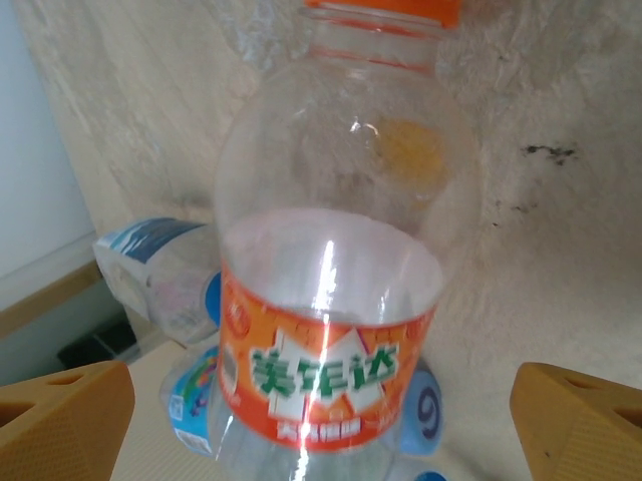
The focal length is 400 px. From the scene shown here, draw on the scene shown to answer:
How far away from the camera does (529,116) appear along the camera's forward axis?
0.292 feet

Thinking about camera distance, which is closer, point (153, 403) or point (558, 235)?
point (558, 235)

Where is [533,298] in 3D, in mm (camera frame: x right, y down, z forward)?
(62, 17, 113)

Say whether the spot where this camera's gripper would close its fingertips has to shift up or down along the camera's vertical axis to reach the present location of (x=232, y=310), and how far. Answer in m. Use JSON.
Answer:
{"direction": "up", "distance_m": 0.017}

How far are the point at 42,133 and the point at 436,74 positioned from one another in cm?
49.3

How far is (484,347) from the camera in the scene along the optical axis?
13.7 cm

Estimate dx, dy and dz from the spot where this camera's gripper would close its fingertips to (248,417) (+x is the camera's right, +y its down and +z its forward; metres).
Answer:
(-0.018, 0.011, 0.005)

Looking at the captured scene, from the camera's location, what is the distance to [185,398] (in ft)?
0.676

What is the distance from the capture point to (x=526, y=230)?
104 mm

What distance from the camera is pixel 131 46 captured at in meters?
0.189

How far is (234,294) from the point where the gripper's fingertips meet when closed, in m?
0.029

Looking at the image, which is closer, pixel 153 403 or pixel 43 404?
pixel 43 404

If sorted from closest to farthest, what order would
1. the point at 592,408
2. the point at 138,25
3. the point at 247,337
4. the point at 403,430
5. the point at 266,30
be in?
the point at 592,408, the point at 247,337, the point at 266,30, the point at 403,430, the point at 138,25

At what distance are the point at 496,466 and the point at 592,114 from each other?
0.153 metres

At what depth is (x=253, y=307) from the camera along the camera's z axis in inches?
3.31

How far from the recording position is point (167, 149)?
0.726 ft

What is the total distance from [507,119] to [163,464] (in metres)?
0.392

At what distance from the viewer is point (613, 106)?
0.078 meters

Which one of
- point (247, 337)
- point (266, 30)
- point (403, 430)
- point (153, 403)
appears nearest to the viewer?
point (247, 337)

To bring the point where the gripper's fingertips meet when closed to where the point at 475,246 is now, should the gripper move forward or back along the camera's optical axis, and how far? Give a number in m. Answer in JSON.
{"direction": "forward", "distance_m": 0.023}

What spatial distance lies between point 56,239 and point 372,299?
62.2 cm

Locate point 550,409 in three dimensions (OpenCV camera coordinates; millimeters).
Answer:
(47, 35, 80)

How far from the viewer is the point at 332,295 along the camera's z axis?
0.079m

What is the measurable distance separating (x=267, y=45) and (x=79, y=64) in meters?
0.177

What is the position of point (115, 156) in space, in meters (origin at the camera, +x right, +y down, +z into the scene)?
(-0.146, -0.059, 0.284)

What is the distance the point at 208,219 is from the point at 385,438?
0.543ft

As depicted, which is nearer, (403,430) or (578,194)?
(578,194)
